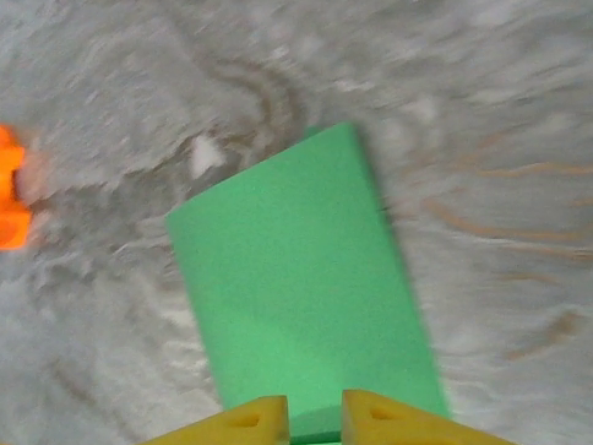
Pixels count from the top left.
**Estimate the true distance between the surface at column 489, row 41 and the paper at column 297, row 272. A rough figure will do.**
9 centimetres

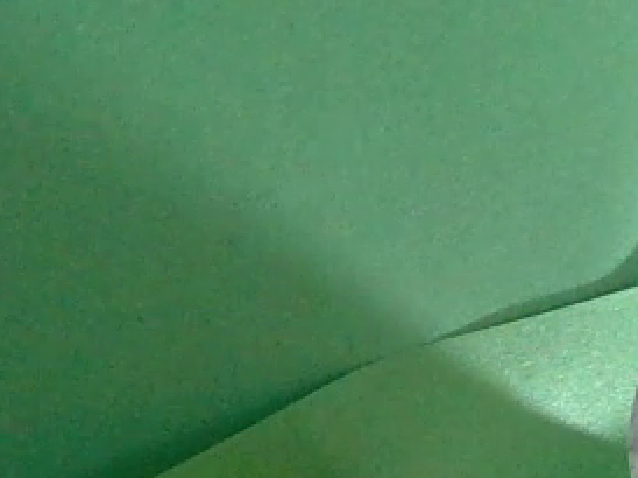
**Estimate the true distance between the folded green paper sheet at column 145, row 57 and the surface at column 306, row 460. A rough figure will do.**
4 centimetres

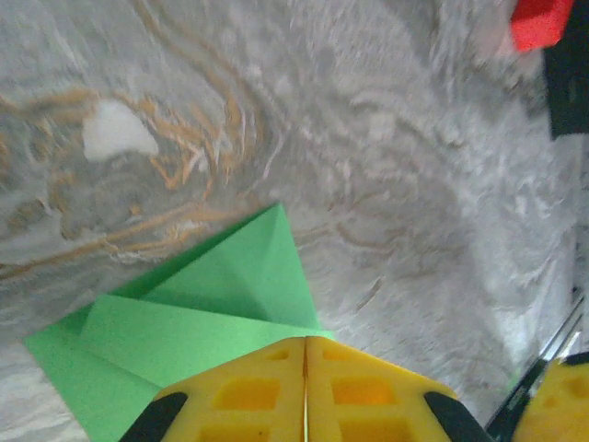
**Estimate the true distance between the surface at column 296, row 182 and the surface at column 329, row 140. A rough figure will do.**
3 centimetres

